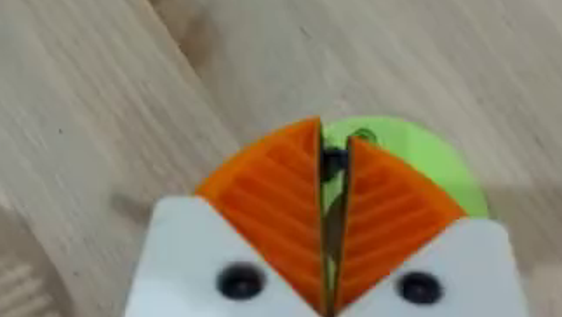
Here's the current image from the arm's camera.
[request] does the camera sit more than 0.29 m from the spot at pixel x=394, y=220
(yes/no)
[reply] no
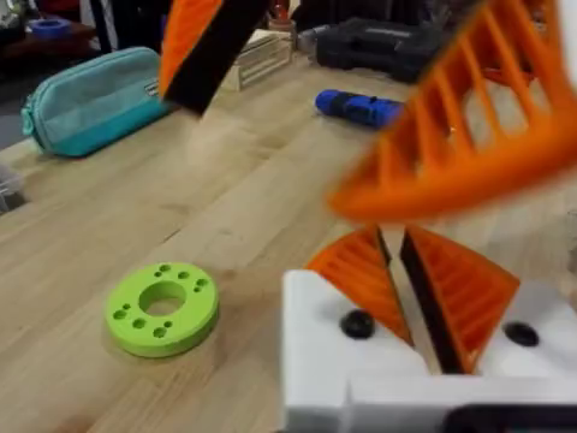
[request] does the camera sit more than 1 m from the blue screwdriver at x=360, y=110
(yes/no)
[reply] no
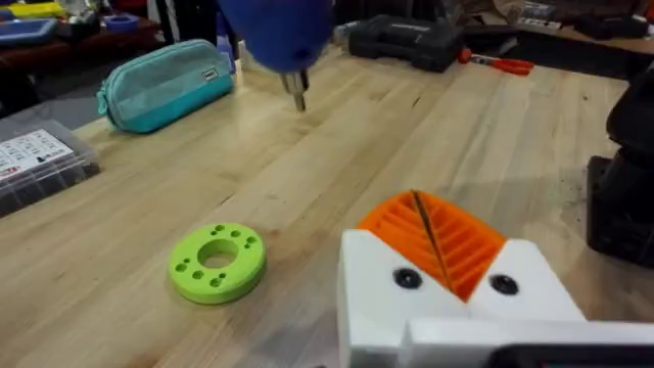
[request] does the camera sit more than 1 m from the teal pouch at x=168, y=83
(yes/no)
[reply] no
